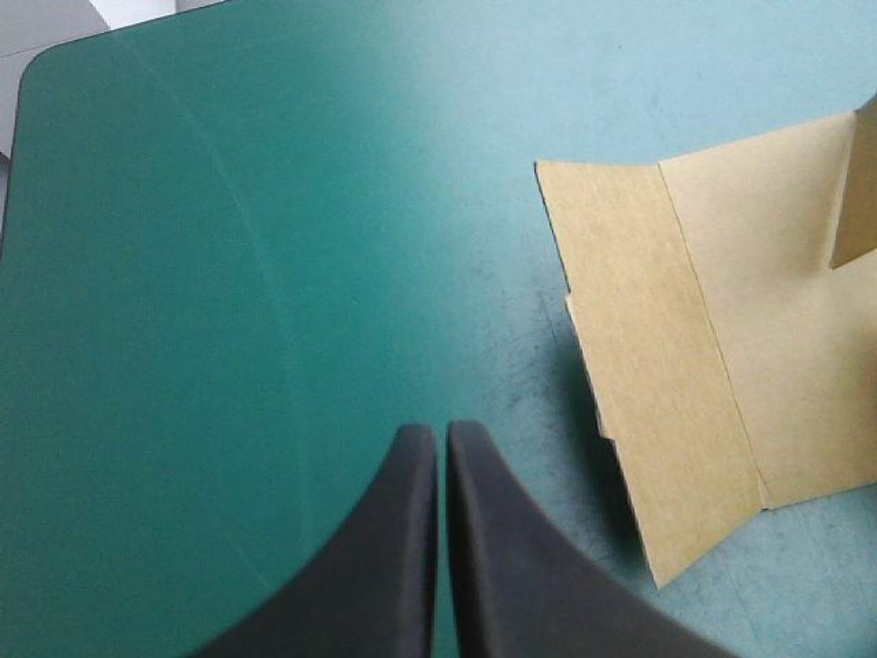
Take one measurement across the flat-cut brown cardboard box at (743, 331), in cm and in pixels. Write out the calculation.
True size ≈ 19.6 cm
Endpoints: (709, 149), (777, 506)
Apparent size = √((777 - 709)² + (506 - 149)²) = 363 px
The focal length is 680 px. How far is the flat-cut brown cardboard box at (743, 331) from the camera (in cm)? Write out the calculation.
Distance from the camera = focal length · true size / apparent size = 680 · 19.6 / 363 = 36.7 cm
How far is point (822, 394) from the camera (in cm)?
34.6
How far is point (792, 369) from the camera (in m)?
0.353
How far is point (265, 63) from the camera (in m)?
0.497
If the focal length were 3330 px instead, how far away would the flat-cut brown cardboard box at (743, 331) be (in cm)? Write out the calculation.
Distance from the camera = focal length · true size / apparent size = 3330 · 19.6 / 363 = 179.8 cm
